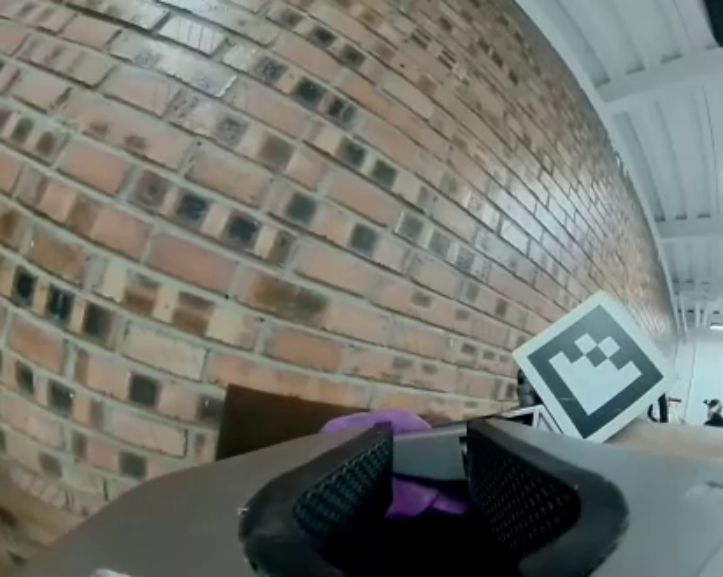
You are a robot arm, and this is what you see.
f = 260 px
Operator: Am I right that the spot at (486, 151) is closer to the camera than the spot at (313, 51), or not?
1) Yes 2) No
Robot: 2
Operator: Distance of the spot at (237, 355) from the lens?
1) 35.7 cm 2) 59.8 cm 3) 21.3 cm
Robot: 1
Operator: From the camera's point of view, which is nearer: the spot at (625, 325) or the spot at (548, 211)?
1) the spot at (548, 211) 2) the spot at (625, 325)
Robot: 2
Operator: depth of the spot at (583, 409)
1) 9.1 cm 2) 4.7 cm 3) 2.4 cm
Robot: 1
